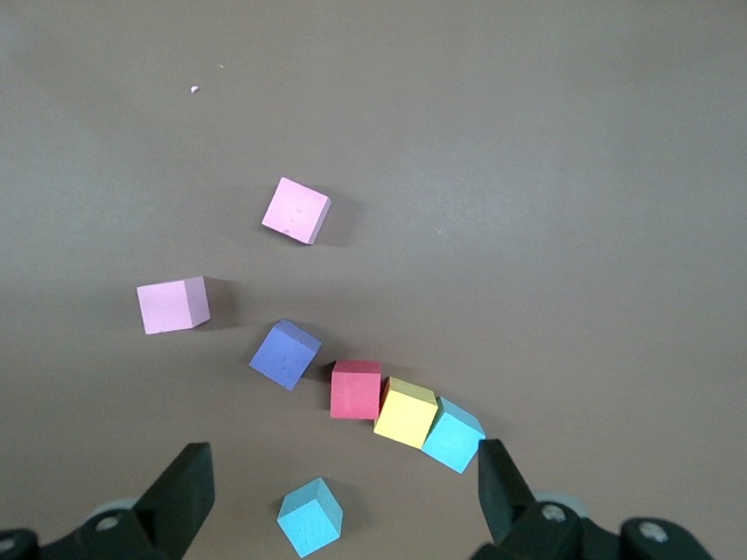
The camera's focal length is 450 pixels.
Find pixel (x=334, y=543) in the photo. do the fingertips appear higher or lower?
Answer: Higher
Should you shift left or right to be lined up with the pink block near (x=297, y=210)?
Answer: Left
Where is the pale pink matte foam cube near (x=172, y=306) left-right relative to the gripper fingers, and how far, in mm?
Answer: Left: 233 millimeters
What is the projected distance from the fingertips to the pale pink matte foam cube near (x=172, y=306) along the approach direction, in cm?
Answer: Approximately 38.4 centimeters
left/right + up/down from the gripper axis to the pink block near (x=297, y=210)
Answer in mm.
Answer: Left: 79 millimeters; up: 100 millimeters
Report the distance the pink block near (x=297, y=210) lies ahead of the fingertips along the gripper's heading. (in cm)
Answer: Approximately 38.6 centimeters
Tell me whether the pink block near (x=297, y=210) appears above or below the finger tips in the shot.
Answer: Above
